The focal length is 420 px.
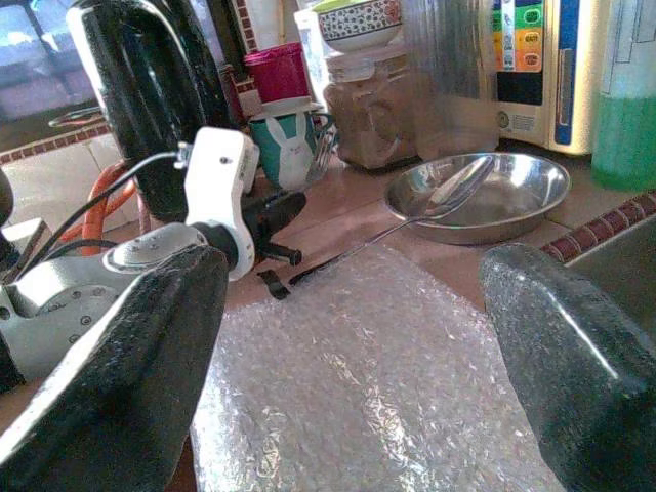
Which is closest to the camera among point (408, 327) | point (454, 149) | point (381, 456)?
point (381, 456)

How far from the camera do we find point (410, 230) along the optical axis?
384mm

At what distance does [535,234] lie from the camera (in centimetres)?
33.6

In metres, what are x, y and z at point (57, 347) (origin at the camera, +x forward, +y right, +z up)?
(0.241, -0.159, -0.063)

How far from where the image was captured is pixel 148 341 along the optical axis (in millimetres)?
63

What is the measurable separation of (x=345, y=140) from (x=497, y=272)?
0.467m

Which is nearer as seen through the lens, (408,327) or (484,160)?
(408,327)

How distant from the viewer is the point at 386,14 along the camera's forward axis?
0.457m

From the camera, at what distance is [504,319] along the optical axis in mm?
88

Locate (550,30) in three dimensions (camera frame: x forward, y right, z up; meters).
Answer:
(0.372, 0.204, 0.193)

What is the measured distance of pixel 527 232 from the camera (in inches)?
13.04

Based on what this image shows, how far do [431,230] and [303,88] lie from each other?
0.513 metres

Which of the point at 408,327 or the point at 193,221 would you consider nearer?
the point at 408,327

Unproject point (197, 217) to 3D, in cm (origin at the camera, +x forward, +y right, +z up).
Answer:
(32.3, -10.2, 1.9)

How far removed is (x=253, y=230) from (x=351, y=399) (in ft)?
0.540

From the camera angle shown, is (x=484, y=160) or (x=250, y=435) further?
(x=484, y=160)

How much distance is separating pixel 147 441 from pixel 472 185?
0.314 metres

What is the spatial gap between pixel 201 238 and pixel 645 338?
0.277 metres

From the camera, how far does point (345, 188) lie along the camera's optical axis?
0.515 meters

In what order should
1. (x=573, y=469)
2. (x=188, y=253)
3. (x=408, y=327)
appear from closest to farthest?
(x=573, y=469) < (x=188, y=253) < (x=408, y=327)

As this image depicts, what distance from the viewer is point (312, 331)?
0.911ft

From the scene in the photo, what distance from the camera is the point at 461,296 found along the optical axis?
0.951 feet
